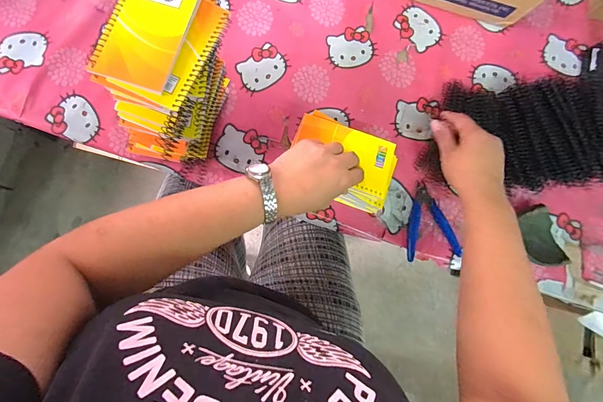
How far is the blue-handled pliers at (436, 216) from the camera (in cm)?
52.3
